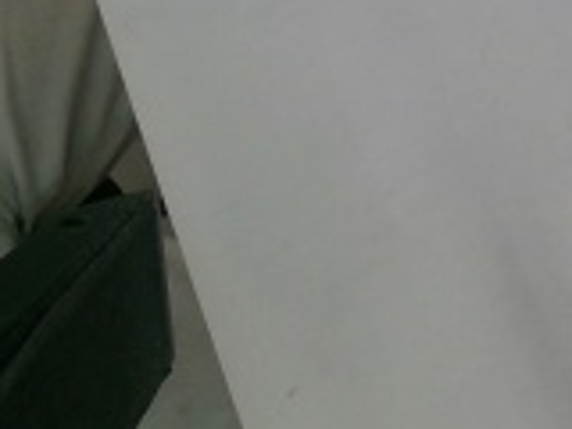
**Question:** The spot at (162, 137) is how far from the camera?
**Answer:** 30.1 centimeters, roughly.

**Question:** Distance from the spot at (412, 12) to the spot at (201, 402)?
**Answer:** About 25.3 centimeters.

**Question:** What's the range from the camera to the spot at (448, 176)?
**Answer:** 26.1 centimeters or so.

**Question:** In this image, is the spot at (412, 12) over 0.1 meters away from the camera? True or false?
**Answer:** true

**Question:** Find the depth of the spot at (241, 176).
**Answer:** Somewhere near 28.7 centimeters.

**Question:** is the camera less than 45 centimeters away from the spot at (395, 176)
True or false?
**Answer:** true

